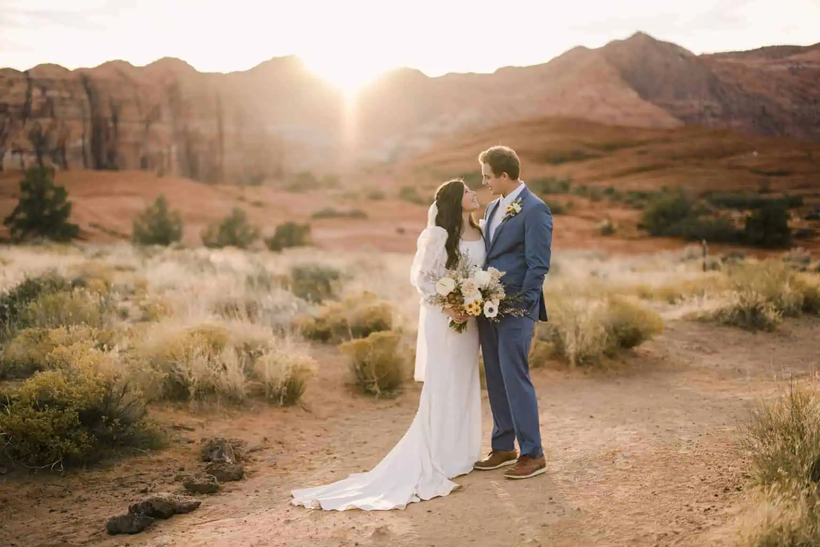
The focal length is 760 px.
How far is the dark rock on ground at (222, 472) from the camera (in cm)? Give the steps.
Edge pixels: (205, 471), (244, 470)
Actual size ~ 33.3 cm
Apparent size = sqrt((244 - 205)**2 + (471 - 470)**2) = 39 px
Distance from the camera = focal length * actual size / apparent size = 760 * 33.3 / 39 = 648.9 cm
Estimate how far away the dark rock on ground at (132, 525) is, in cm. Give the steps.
Edge pixels: (105, 524), (153, 522)
Actual size ~ 32.9 cm
Apparent size = sqrt((153 - 105)**2 + (524 - 522)**2) = 48 px
Distance from the camera = focal length * actual size / apparent size = 760 * 32.9 / 48 = 520.9 cm
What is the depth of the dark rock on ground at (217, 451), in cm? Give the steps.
Edge pixels: (200, 452), (235, 452)
Actual size ~ 31.8 cm
Apparent size = 235 - 200 = 35 px
Distance from the camera = focal length * actual size / apparent size = 760 * 31.8 / 35 = 690.5 cm
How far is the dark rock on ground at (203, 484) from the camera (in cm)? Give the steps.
Edge pixels: (182, 484), (220, 484)
Actual size ~ 29.8 cm
Apparent size = 220 - 182 = 38 px
Distance from the camera = focal length * actual size / apparent size = 760 * 29.8 / 38 = 596.0 cm
